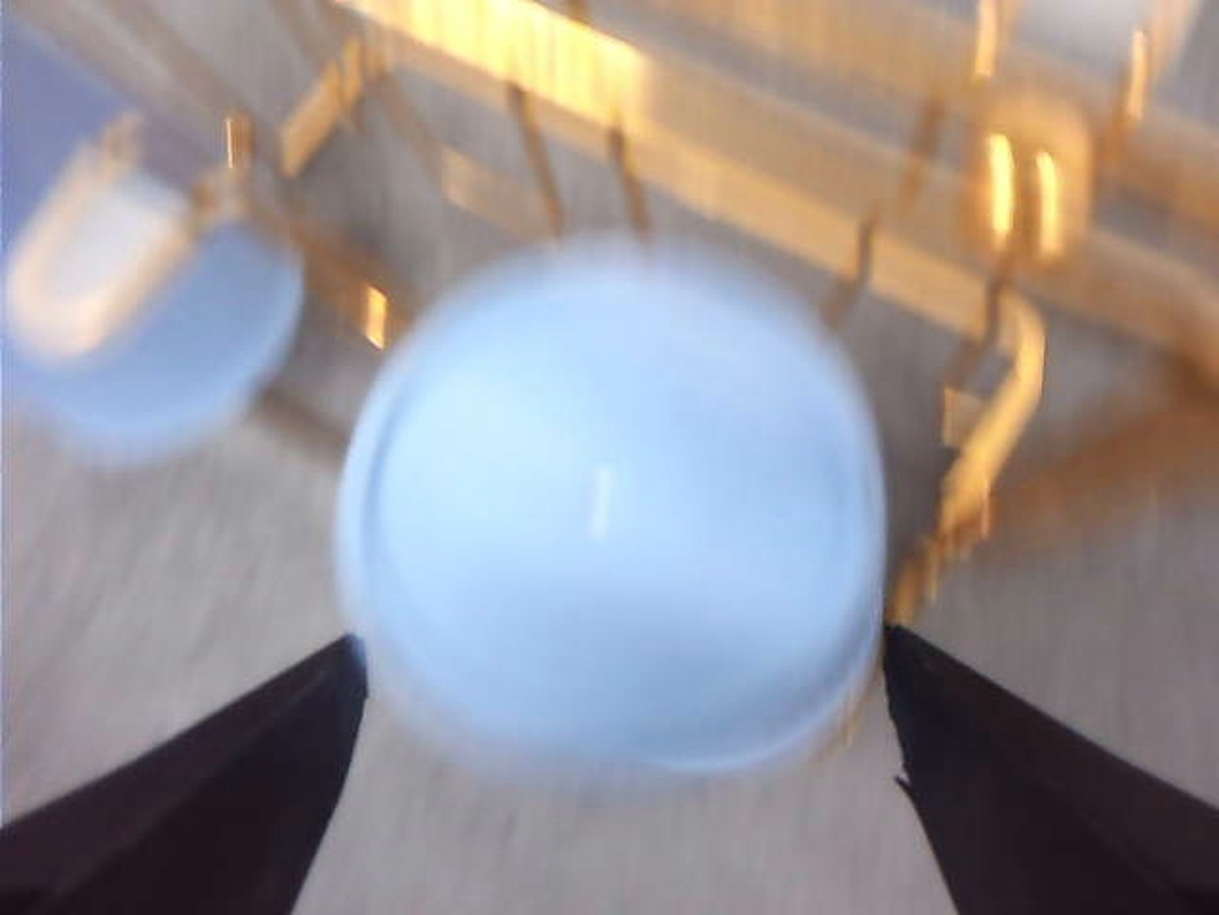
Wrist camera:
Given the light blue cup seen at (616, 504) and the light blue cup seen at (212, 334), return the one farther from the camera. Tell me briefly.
Farther: the light blue cup seen at (212, 334)

